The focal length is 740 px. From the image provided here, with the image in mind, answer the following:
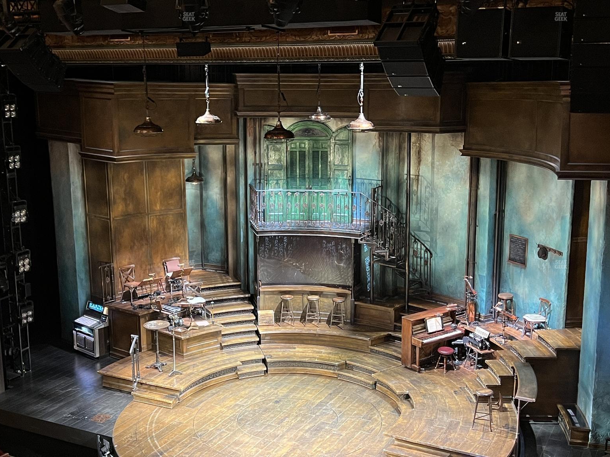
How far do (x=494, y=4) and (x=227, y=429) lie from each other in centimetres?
699

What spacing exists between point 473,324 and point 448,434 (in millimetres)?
3218

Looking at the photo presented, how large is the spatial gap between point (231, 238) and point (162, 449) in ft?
18.9

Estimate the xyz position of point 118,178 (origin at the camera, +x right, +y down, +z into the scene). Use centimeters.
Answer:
(-347, -94, 1363)

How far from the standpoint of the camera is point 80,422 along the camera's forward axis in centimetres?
1106

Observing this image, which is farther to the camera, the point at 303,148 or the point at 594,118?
the point at 303,148

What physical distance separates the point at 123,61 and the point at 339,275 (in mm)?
5893

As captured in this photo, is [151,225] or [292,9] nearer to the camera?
[292,9]

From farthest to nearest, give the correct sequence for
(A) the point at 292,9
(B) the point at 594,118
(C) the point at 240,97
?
(C) the point at 240,97 > (B) the point at 594,118 > (A) the point at 292,9

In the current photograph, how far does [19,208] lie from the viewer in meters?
11.9

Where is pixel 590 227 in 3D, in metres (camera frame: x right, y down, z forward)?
(3.98, -0.01, 10.41)

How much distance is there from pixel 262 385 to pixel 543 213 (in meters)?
5.53

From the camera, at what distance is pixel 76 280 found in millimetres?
14089

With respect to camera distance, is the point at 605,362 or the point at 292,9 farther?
the point at 605,362

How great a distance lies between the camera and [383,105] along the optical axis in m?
12.9

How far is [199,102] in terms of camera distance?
13659 mm

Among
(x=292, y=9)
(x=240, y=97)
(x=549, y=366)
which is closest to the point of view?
(x=292, y=9)

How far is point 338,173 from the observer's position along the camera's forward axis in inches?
573

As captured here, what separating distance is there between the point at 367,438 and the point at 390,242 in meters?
4.41

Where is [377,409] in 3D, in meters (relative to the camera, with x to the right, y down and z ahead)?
(1.15, 2.87, 11.76)

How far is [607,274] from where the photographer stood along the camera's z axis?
9.63 m

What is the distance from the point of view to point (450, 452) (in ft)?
32.2

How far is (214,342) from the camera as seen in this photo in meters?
13.4
